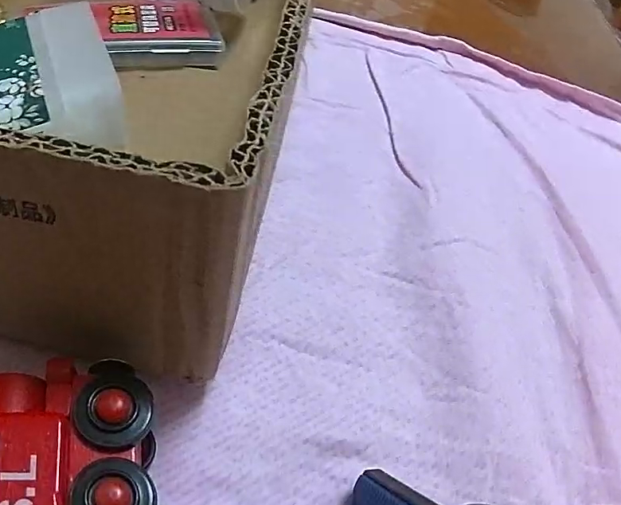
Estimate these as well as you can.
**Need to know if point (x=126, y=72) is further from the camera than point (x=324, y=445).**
yes

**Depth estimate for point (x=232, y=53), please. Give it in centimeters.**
approximately 23.9 centimetres

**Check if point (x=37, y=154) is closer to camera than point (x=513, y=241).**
yes

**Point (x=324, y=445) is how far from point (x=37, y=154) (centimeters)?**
approximately 10.6 centimetres

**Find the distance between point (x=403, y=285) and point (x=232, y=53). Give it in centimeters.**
approximately 12.0 centimetres

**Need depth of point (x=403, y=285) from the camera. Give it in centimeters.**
approximately 19.7 centimetres

